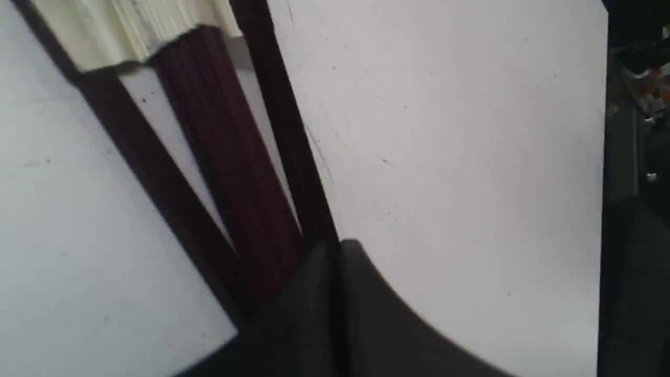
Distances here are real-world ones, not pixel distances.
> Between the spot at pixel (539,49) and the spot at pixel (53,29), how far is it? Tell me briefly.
roughly 34.3 cm
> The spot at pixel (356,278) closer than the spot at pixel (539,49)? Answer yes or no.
yes
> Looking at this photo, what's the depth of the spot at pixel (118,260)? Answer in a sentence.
It's roughly 12.0 cm from the lens.
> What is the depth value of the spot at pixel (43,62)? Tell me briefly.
Depth: 12.0 cm.
